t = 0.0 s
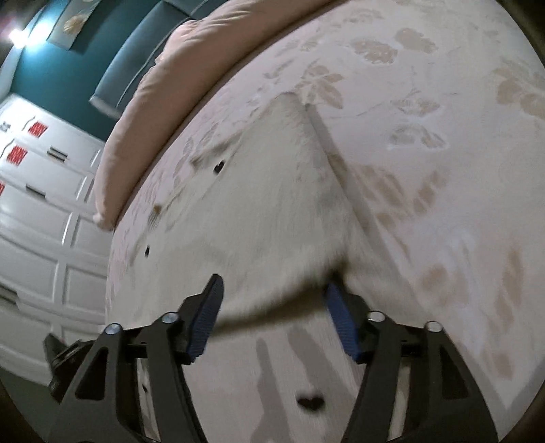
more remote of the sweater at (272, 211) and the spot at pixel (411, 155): the sweater at (272, 211)
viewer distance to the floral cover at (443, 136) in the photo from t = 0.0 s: 3.9 inches
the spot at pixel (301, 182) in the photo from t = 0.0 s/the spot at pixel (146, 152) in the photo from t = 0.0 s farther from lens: the spot at pixel (146, 152) in the photo from t = 0.0 s
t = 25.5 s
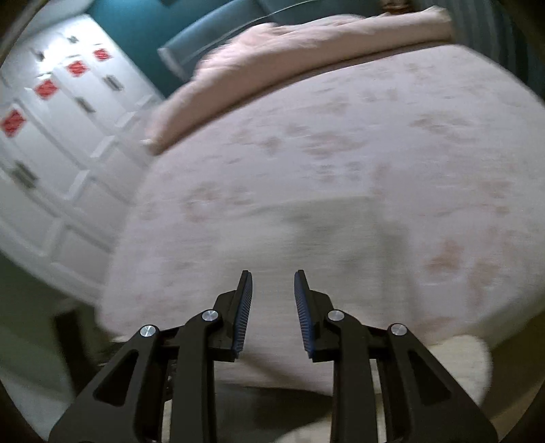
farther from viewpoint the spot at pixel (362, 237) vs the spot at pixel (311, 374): the spot at pixel (362, 237)
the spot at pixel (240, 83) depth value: 28.0 inches
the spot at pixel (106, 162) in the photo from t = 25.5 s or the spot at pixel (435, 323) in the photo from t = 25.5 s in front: the spot at pixel (435, 323) in the photo from t = 25.5 s
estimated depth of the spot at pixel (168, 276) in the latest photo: 16.7 inches
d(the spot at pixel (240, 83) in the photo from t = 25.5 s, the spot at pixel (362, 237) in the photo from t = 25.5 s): 30.7 inches
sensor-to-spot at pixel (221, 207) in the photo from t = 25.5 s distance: 17.8 inches
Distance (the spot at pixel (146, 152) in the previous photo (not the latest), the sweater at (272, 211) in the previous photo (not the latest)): 24.6 inches
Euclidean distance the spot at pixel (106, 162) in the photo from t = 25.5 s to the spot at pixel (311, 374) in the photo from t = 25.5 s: 69.2 inches
